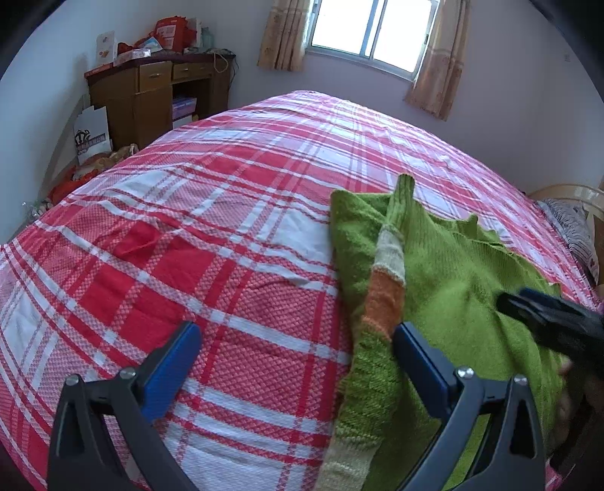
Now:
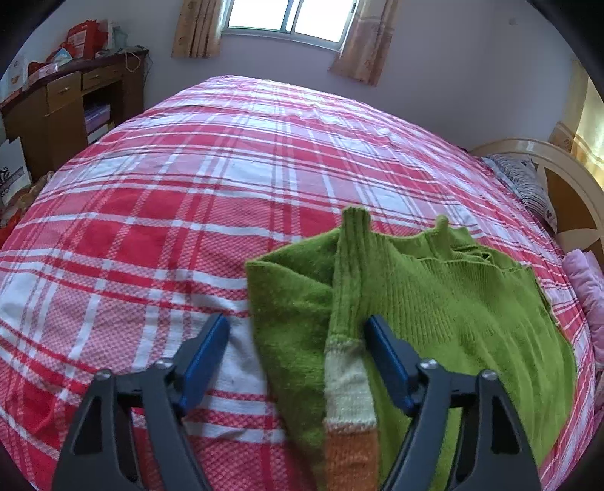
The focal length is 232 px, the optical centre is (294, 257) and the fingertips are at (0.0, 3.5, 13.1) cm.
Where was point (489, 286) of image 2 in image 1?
[507, 272]
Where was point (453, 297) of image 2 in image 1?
[472, 262]
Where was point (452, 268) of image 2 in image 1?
[474, 245]
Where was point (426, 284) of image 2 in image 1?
[450, 244]
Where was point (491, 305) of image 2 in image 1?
[508, 283]
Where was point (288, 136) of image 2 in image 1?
[363, 144]
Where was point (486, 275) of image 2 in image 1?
[505, 261]
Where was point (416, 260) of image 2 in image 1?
[445, 230]
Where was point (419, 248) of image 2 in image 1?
[450, 227]
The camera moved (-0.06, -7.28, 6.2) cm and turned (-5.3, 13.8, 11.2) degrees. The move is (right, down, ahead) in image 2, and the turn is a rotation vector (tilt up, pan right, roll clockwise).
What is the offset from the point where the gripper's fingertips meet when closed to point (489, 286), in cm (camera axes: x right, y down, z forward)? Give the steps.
Match in image 1: (507, 272)
Lens distortion: too large to triangulate
Estimated depth ~ 15.4 cm
Right of the camera ~ 17.7 cm
Down from the camera ~ 2.7 cm
Offset = (right, down, depth) - fingertips = (17.7, 2.7, 15.4) - (0.0, 3.5, 13.1) = (17.7, -0.8, 2.3) cm
Between the fingers? no
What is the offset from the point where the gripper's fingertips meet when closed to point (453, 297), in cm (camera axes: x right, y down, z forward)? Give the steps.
Match in image 1: (472, 262)
Lens distortion: too large to triangulate
Estimated depth ~ 14.0 cm
Right of the camera ~ 11.7 cm
Down from the camera ~ 3.0 cm
Offset = (right, down, depth) - fingertips = (11.7, 3.0, 14.0) - (0.0, 3.5, 13.1) = (11.7, -0.5, 0.9) cm
Between the fingers? no
